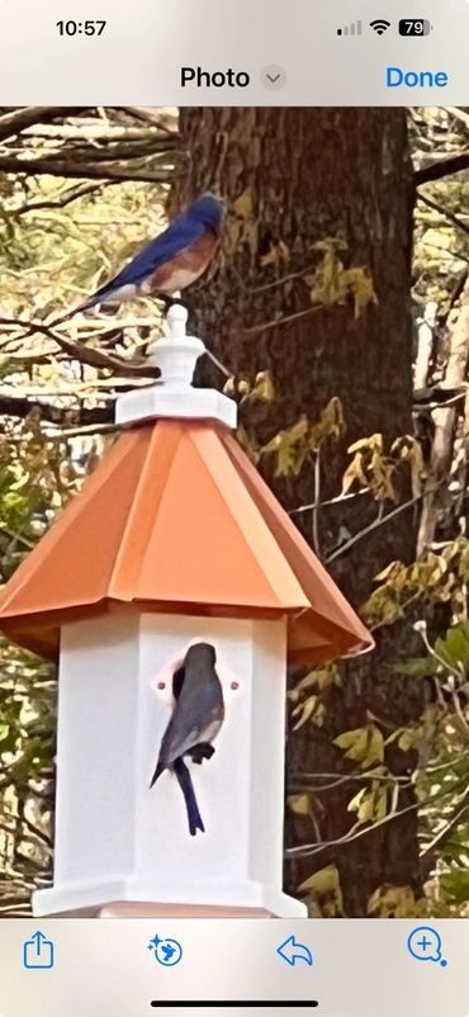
The width of the white birdhouse body is 0.18 m.
Physically, the birdhouse base ledge at pixel (165, 900) is about 0.21 m in length.
The width across the white perch peg at pixel (175, 382) works out to 0.09 m.
